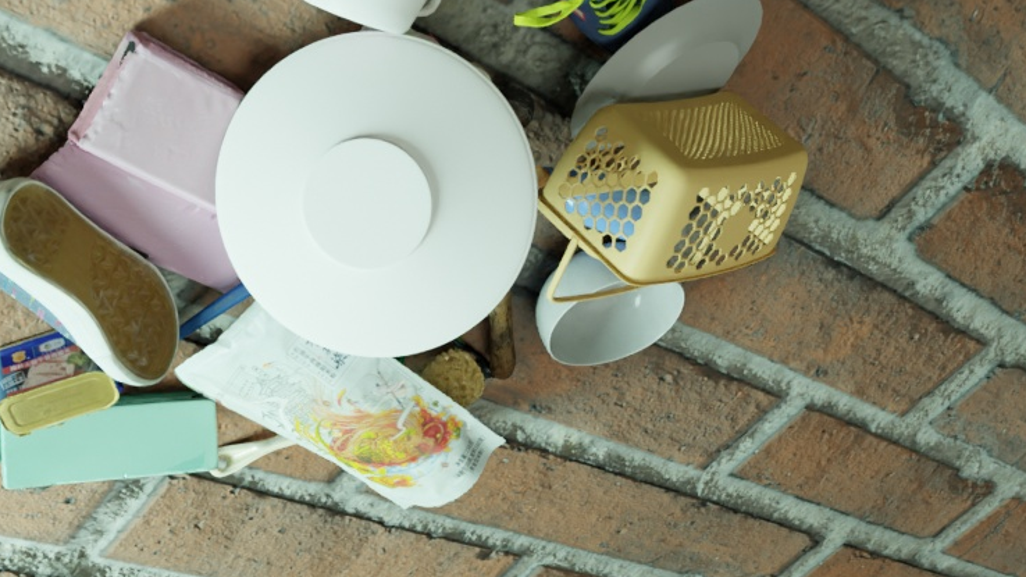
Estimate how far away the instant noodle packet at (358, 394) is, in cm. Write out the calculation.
Edge pixels: (177, 367), (473, 483)
True size ≈ 27.7 cm
Size in the image = √((473 - 177)² + (483 - 367)²) = 318 px
Focal length ≈ 1280 px
Distance = focal length · true size / size in the image = 1280 · 27.7 / 318 = 111.5 cm
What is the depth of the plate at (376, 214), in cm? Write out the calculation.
Edge pixels: (374, 30), (374, 357)
True size ≈ 22.7 cm
Size in the image = 357 - 30 = 327 px
Distance = focal length · true size / size in the image = 1280 · 22.7 / 327 = 88.9 cm
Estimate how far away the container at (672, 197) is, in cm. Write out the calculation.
Edge pixels: (539, 192), (798, 192)
True size ≈ 20.6 cm
Size in the image = 798 - 539 = 259 px
Distance = focal length · true size / size in the image = 1280 · 20.6 / 259 = 101.8 cm
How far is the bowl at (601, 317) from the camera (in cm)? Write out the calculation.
Edge pixels: (542, 287), (666, 334)
True size ≈ 12.0 cm
Size in the image = √((666 - 542)² + (334 - 287)²) = 133 px
Distance = focal length · true size / size in the image = 1280 · 12.0 / 133 = 115.5 cm
